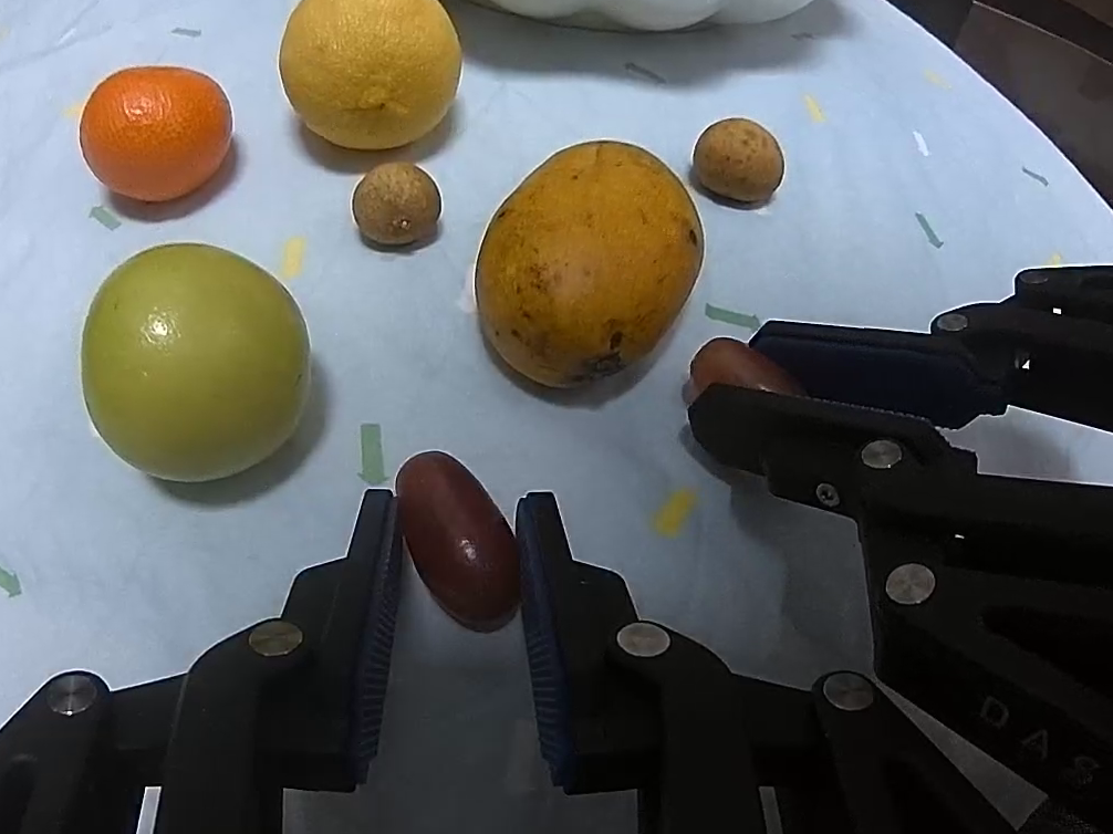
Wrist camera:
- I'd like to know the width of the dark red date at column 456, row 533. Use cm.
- about 1.8 cm
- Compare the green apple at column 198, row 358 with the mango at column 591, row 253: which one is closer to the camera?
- the green apple
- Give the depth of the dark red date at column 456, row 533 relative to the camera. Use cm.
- about 11.4 cm
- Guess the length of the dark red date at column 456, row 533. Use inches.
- about 1.4 in
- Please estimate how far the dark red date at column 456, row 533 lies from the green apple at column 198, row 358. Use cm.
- about 5.4 cm
